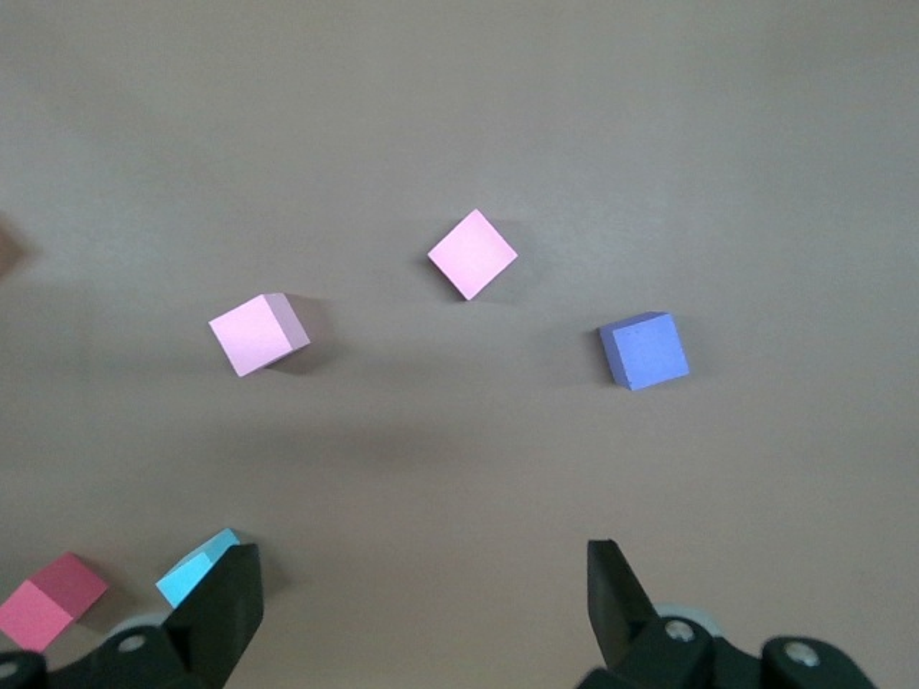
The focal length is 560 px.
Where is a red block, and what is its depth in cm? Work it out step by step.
Position in the image: (55, 596)
Edges: (26, 580), (70, 623)
Size in the image = sqrt((70 - 26)^2 + (623 - 580)^2) = 62 px
Physical size ≈ 6.1 cm
Depth = focal length * physical size / size in the image = 560 * 6.1 / 62 = 55.1 cm
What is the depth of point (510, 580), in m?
0.608
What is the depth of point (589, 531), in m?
0.601
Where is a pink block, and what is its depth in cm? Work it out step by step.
Position in the image: (474, 254)
Edges: (448, 276), (498, 231)
Size in the image = sqrt((498 - 448)^2 + (276 - 231)^2) = 67 px
Physical size ≈ 6.2 cm
Depth = focal length * physical size / size in the image = 560 * 6.2 / 67 = 51.8 cm
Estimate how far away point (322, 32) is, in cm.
54.7
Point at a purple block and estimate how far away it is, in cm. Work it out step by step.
Position in the image: (642, 345)
Edges: (609, 361), (679, 339)
Size in the image = sqrt((679 - 609)^2 + (361 - 339)^2) = 73 px
Physical size ≈ 6.8 cm
Depth = focal length * physical size / size in the image = 560 * 6.8 / 73 = 52.2 cm
